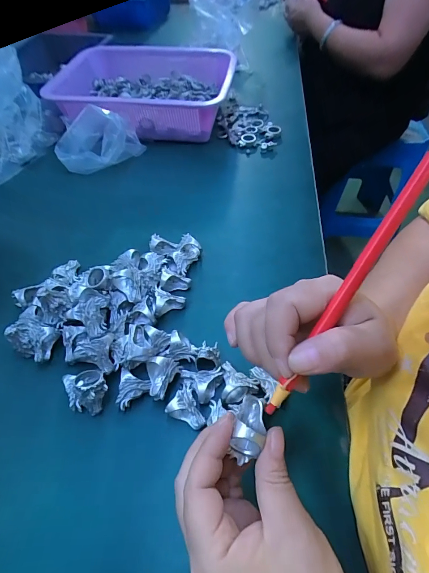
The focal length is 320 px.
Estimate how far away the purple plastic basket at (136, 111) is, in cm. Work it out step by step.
Endpoints: (43, 85), (225, 96)
Physical span ≈ 32.6 cm
Span in pixels = sqrt((225 - 43)^2 + (96 - 85)^2) = 182 px
Distance = focal length * physical span / span in pixels = 320 * 32.6 / 182 = 57.3 cm
